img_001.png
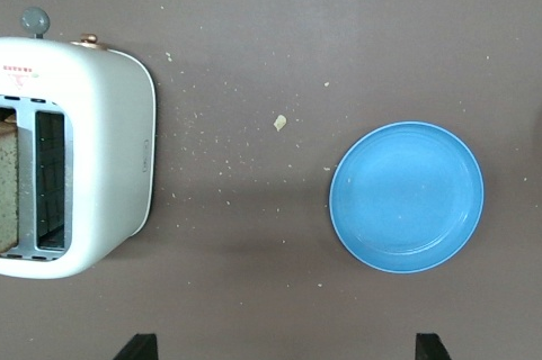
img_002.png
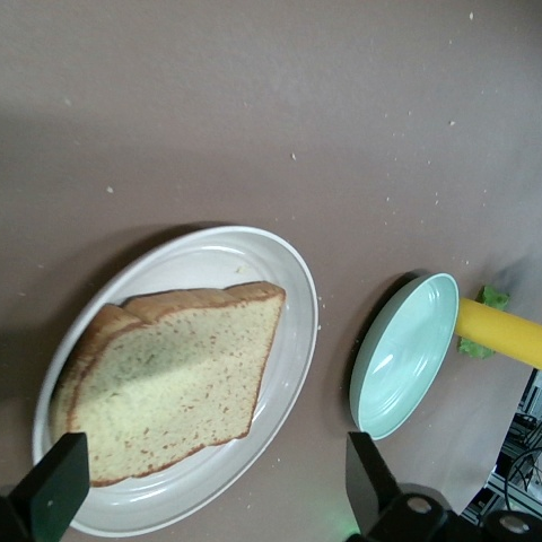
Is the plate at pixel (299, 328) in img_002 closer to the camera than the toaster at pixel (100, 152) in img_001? Yes
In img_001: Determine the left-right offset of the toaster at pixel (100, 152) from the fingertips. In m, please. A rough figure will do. 0.19 m left
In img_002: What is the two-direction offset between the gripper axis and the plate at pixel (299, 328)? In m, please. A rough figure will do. 0.05 m right, 0.01 m up
